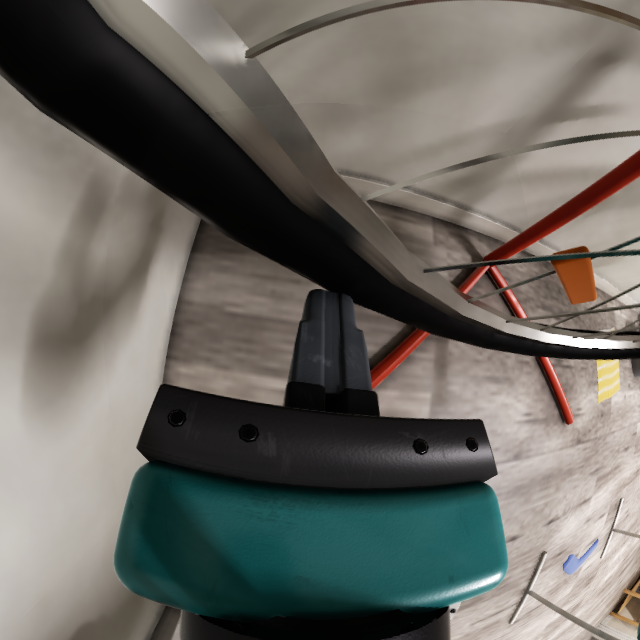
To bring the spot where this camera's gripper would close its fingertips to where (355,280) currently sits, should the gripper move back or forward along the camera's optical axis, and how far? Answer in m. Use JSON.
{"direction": "back", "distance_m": 0.017}

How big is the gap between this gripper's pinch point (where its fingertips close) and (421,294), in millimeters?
54

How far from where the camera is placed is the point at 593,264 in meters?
0.669

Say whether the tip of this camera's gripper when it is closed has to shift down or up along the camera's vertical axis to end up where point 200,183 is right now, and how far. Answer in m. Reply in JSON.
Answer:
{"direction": "up", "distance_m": 0.034}

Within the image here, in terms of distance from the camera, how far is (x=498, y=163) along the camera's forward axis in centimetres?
44.8

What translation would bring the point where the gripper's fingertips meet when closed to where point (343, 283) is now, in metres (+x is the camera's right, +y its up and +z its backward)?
(0.008, 0.016, 0.017)

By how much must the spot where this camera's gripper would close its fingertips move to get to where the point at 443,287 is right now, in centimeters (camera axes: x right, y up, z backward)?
(6.5, 1.9, -0.7)

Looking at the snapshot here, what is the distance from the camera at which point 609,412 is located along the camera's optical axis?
0.678m

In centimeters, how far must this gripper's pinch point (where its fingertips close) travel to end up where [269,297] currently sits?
45.8

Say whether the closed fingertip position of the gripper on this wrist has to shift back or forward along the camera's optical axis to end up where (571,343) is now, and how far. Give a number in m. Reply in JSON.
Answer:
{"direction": "forward", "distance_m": 0.068}

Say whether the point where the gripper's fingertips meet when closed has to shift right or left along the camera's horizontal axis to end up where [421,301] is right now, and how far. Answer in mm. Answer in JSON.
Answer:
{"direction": "right", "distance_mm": 55}

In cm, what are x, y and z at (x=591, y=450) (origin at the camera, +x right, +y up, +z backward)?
(108.5, -52.1, -62.6)

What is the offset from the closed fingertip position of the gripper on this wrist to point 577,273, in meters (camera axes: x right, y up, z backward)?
(0.118, 0.023, 0.044)

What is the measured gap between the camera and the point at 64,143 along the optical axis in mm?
142

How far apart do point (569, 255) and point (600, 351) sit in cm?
27.2

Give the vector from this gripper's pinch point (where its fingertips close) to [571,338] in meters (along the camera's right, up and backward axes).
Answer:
(0.255, -0.018, -0.067)

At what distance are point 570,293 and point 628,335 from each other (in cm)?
24.1

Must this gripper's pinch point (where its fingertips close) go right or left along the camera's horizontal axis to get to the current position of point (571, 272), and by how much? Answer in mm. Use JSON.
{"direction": "right", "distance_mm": 114}

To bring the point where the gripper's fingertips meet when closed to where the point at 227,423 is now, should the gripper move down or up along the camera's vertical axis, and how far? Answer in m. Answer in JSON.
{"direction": "down", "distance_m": 0.023}

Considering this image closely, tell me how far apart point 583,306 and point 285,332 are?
1.139 meters
